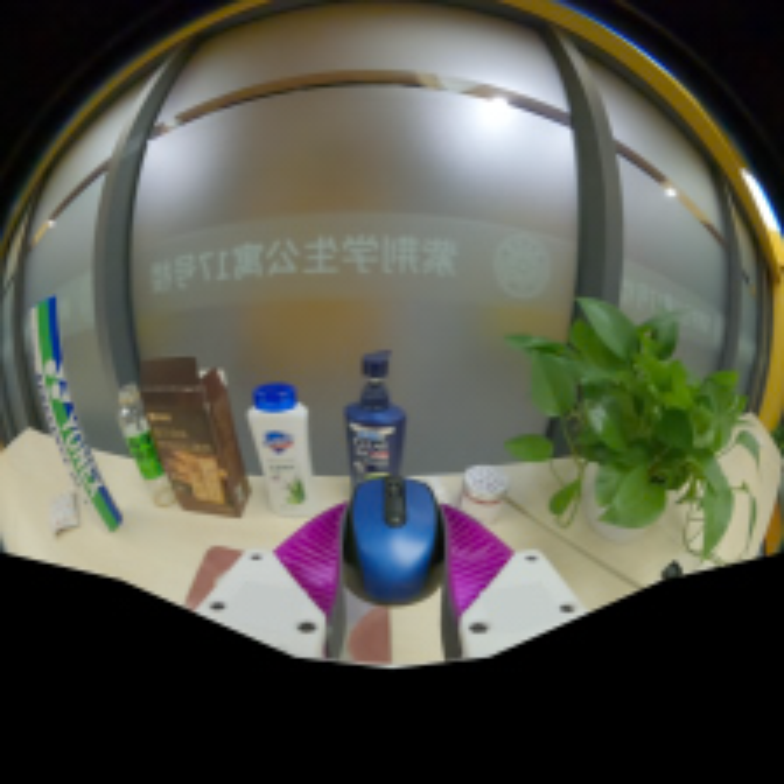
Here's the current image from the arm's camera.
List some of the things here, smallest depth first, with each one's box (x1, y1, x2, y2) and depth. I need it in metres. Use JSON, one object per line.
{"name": "brown cardboard box", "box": [140, 357, 248, 518], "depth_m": 0.321}
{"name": "clear green plastic bottle", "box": [119, 385, 175, 508], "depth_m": 0.329}
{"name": "white bottle with blue cap", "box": [248, 382, 315, 518], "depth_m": 0.355}
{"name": "dark blue pump bottle", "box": [346, 350, 406, 486], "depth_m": 0.372}
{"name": "white cotton swab container", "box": [458, 466, 508, 525], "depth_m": 0.393}

